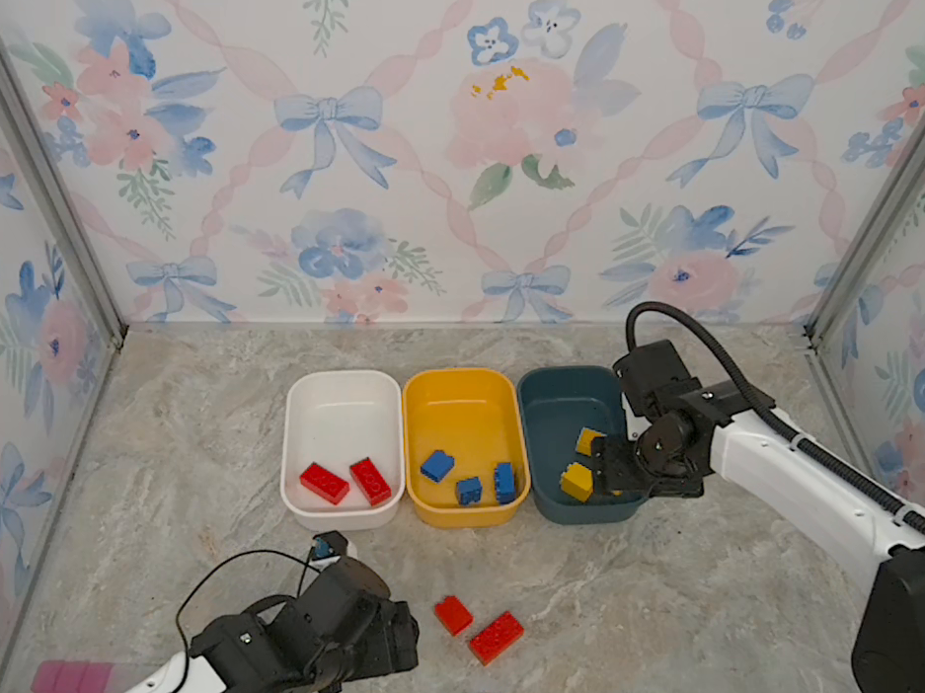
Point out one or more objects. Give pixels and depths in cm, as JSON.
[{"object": "small red lego brick", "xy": [455, 617], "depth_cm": 91.3}, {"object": "blue lego brick", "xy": [440, 463], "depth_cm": 104.9}, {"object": "yellow plastic container", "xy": [466, 448], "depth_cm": 106.2}]
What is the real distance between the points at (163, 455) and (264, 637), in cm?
55.6
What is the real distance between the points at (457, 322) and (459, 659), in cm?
59.2
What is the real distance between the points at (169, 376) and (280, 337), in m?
0.19
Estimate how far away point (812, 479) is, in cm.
55.5
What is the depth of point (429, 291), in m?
1.22
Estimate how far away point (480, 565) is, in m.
0.96
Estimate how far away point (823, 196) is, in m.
1.08
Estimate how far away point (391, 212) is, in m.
1.10
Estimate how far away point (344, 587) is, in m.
0.61
